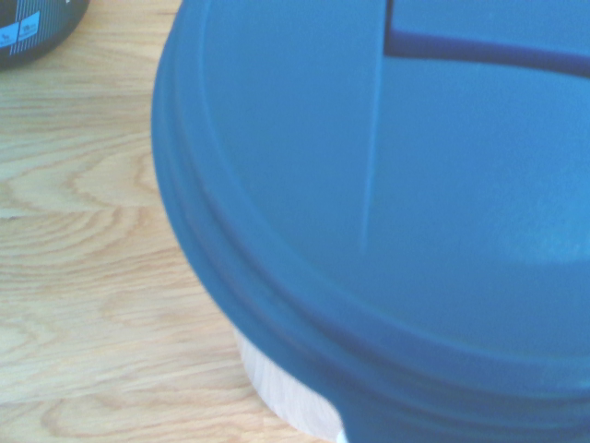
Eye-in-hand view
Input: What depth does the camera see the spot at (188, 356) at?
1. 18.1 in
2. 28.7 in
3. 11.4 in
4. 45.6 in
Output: 3. 11.4 in
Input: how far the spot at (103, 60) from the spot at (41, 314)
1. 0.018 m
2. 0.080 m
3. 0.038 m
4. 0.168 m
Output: 4. 0.168 m
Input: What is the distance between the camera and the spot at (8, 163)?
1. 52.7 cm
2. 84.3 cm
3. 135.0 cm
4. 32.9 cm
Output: 4. 32.9 cm
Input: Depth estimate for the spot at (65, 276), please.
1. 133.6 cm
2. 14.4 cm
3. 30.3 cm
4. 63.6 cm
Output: 3. 30.3 cm
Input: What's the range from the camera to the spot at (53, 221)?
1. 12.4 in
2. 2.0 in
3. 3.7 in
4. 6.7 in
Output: 1. 12.4 in
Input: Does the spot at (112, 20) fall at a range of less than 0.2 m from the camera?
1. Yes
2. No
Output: 2. No
